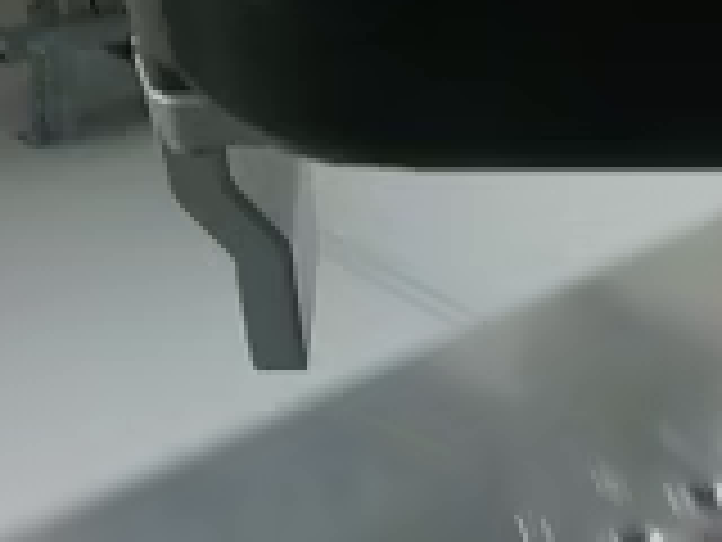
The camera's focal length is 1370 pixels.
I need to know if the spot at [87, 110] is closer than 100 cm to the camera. no
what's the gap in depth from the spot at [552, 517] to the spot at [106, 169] 166.0 cm
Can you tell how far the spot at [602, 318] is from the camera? 27.3 cm
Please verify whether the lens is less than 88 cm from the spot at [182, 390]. no
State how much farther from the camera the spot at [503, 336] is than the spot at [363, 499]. 4.9 cm
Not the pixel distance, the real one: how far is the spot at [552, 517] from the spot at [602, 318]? 6.8 cm
